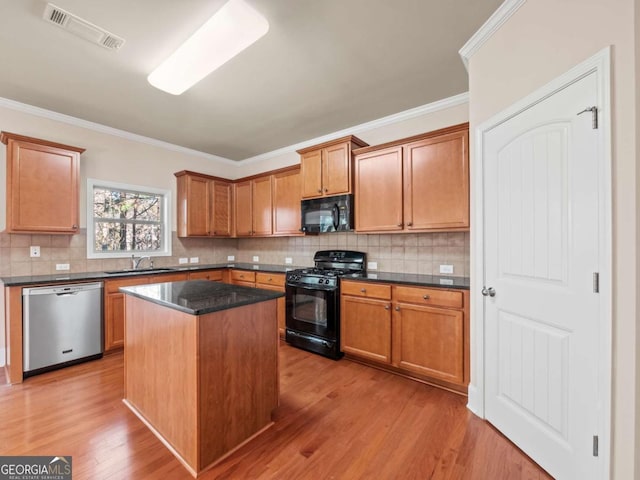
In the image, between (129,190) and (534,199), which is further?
(129,190)

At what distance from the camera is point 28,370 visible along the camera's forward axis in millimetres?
2574

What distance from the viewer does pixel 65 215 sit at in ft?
9.98

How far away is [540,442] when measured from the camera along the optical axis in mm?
1589

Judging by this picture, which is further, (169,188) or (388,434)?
(169,188)

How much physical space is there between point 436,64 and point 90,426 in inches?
147

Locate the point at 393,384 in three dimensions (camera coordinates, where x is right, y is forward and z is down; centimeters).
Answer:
(66, 251, 130)

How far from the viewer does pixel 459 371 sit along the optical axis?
7.49 feet

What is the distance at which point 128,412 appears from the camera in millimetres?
2057

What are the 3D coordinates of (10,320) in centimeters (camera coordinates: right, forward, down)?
(-280, 253, 73)

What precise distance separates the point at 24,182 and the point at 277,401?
3.26 m

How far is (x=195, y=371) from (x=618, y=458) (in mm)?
1970

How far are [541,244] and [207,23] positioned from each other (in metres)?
2.43

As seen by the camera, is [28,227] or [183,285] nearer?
[183,285]

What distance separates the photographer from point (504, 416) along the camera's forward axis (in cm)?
184

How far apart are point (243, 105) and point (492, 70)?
7.61 ft

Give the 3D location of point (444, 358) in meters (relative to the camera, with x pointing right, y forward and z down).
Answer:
(1.05, 2.37, 1.00)

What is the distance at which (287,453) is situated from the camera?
1663mm

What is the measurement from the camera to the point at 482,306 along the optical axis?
2035 millimetres

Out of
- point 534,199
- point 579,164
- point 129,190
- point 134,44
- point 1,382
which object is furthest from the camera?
point 129,190

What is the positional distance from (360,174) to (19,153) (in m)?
3.45

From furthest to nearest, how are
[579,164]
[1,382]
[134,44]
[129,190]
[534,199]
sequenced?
1. [129,190]
2. [1,382]
3. [134,44]
4. [534,199]
5. [579,164]

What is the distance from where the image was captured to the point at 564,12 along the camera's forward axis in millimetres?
1431
